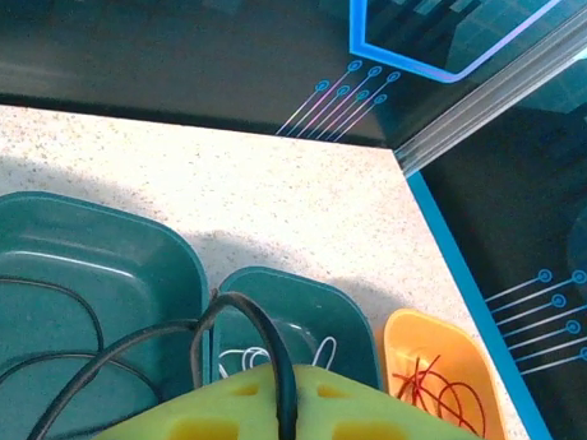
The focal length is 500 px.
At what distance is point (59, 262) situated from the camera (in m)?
0.37

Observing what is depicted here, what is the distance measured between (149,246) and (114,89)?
0.549 feet

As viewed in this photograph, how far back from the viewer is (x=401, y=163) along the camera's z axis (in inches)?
31.71

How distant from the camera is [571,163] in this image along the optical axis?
25.86 inches

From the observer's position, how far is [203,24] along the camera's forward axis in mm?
422

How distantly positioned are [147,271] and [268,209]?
0.597 feet

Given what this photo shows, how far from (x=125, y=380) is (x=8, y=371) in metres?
0.08

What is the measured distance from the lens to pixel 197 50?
0.45 m

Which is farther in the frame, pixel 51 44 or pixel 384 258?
pixel 384 258

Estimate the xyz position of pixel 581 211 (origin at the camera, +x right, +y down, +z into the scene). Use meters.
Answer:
(0.374, -0.012, 0.651)

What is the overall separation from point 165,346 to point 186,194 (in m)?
0.16

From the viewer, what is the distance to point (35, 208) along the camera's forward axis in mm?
324

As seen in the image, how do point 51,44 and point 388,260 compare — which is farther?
point 388,260

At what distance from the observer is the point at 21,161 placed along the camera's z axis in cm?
39.2

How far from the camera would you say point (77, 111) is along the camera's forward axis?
1.494 ft

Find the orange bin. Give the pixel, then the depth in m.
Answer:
(406, 332), 0.524 m

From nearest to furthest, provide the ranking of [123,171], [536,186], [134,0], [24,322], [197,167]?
[24,322] → [134,0] → [123,171] → [197,167] → [536,186]

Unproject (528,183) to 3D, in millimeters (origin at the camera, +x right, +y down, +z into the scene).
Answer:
(328, -52, 698)
